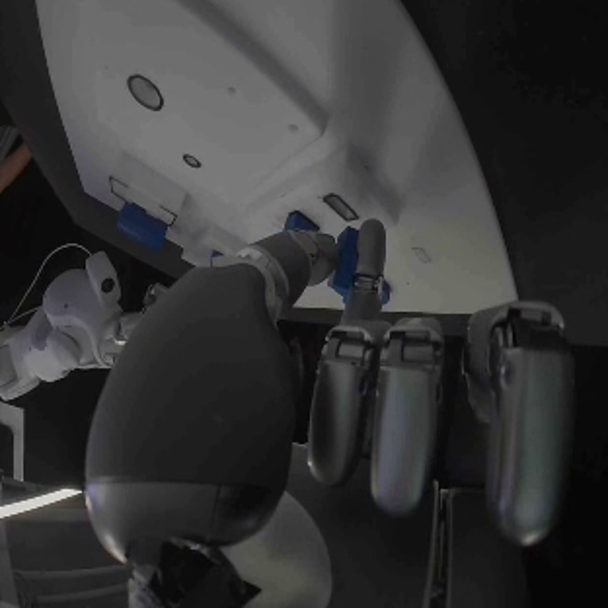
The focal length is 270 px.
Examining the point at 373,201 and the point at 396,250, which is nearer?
the point at 373,201

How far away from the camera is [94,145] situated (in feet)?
0.569

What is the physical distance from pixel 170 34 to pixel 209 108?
3.6 centimetres

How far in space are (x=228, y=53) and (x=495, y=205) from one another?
0.144 meters

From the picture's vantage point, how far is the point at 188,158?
15.1cm

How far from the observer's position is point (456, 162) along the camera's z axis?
0.103m

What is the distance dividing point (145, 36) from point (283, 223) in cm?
13.2

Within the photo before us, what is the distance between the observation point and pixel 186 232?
0.999ft

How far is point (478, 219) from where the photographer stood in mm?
128

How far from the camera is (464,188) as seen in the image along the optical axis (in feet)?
0.373

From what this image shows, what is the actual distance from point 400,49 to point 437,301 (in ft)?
0.675

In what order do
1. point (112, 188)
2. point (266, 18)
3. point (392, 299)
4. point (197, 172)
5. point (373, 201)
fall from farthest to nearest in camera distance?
point (392, 299), point (112, 188), point (197, 172), point (373, 201), point (266, 18)

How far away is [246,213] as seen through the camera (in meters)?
0.201

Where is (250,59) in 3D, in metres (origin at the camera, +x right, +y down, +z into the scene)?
(-0.020, -0.076, 0.083)

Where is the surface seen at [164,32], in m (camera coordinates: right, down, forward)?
(-0.055, -0.086, 0.074)

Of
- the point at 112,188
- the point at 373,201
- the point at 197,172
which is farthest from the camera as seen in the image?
the point at 112,188

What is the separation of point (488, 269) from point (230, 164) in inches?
7.31

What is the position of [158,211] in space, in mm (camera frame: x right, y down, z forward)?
(-134, -68, 215)

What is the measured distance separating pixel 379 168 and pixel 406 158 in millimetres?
16

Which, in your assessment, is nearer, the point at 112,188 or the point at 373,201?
the point at 373,201

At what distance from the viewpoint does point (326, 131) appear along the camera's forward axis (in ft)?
0.379

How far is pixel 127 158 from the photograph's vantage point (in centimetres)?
17.8

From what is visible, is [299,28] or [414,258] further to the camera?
[414,258]
